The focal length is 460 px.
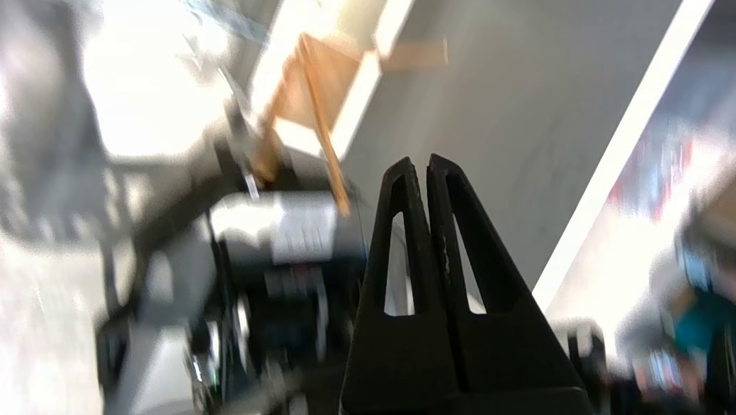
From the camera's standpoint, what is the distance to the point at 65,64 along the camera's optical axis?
0.778 m

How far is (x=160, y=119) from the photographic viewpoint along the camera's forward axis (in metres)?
0.852

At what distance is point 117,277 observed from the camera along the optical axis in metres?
0.931

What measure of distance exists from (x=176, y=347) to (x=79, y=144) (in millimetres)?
396

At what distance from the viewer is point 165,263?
2.306 feet

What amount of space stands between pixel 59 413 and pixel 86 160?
563 millimetres

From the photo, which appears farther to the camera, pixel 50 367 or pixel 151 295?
pixel 50 367

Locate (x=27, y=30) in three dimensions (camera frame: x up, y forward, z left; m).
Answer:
(0.282, 0.746, 0.540)

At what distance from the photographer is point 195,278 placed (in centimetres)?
72.3

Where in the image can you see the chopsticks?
(316,113)

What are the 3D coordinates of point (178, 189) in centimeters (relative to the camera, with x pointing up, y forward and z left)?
(3.5, 90.3, 36.3)

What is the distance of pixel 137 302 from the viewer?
729 mm

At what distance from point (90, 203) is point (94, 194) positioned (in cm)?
2.1

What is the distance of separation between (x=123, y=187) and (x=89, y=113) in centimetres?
14.3

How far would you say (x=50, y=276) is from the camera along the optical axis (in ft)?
2.917

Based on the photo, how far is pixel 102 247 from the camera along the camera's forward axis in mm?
901
